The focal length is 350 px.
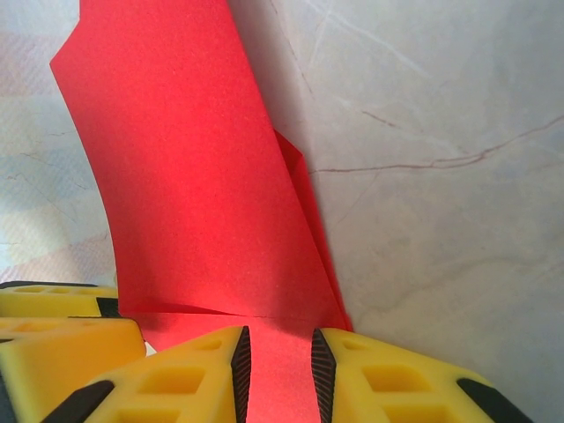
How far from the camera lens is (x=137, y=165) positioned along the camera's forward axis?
4.45 inches

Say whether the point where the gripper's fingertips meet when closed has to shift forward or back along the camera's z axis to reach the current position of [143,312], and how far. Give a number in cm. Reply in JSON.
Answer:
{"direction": "forward", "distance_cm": 4.4}

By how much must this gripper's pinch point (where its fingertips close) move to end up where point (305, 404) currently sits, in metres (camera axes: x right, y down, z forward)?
(0.007, 0.021, 0.008)

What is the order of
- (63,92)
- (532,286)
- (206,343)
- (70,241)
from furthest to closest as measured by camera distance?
(70,241)
(63,92)
(206,343)
(532,286)

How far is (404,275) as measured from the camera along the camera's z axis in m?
0.07

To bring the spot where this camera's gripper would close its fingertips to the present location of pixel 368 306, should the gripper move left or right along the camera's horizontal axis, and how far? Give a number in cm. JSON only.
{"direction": "right", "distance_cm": 2.0}

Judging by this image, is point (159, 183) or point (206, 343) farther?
point (159, 183)

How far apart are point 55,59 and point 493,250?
15.1 centimetres

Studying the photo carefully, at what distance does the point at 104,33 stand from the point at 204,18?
43mm

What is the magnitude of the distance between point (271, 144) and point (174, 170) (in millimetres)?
37

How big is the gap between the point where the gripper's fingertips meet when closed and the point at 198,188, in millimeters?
49

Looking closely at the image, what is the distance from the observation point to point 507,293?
0.06m

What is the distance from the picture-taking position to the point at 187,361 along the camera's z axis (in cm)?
7.0

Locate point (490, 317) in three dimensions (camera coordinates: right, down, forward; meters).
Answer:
(0.040, 0.020, 0.064)

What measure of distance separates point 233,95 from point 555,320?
0.08 m

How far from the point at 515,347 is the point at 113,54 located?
0.12 m

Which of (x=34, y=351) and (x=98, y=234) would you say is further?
(x=98, y=234)

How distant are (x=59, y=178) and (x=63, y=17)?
7.5 centimetres

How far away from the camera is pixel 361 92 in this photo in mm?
65

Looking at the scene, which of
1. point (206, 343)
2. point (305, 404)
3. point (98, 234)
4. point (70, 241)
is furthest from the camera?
point (70, 241)

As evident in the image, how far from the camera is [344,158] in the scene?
72 millimetres

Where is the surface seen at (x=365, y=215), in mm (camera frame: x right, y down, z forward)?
(18, 1, 73)

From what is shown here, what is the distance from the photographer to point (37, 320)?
4.25 inches

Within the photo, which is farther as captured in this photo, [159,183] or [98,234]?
[98,234]

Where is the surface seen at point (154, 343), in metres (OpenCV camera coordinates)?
(-0.051, 0.054, 0.142)

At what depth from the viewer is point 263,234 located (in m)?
0.09

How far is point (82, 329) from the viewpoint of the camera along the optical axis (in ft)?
0.35
